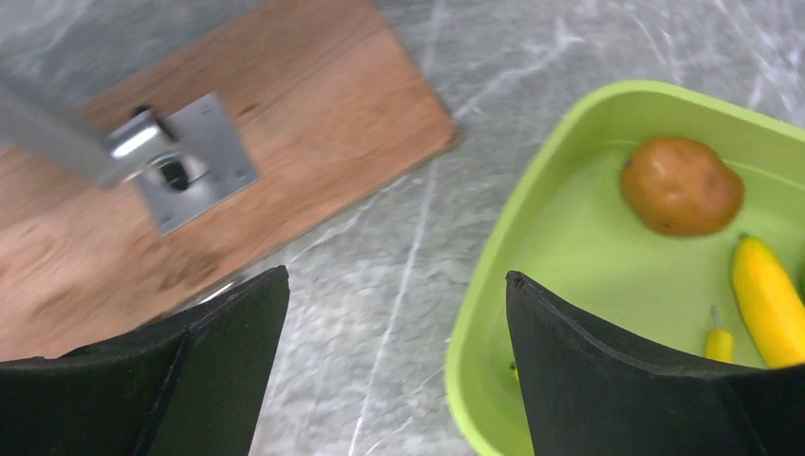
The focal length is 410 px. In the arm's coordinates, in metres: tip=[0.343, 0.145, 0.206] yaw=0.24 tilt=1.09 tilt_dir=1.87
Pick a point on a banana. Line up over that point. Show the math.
Banana: at (770, 303)
Going straight down, the gripper lands at: (431, 299)
Error right in the image ≈ 0.243 m
Error up in the image ≈ -0.006 m
Image right, in the arm's axes = (cos(yaw), sin(yaw)) = (cos(0.24), sin(0.24)) = (0.971, 0.238)
Image up, in the arm's axes = (-sin(yaw), cos(yaw)) = (-0.238, 0.971)
Move = error right * image right + error up * image up = 0.243 * (0.971, 0.238) + (-0.006) * (-0.238, 0.971) = (0.237, 0.052) m
Target = tip + move = (0.343, 0.145) + (0.237, 0.052) = (0.580, 0.197) m
Distance to move = sqrt(0.237^2 + 0.052^2) = 0.243 m
Lined up already (within 0.02 m)? 0.243 >= 0.02, so no
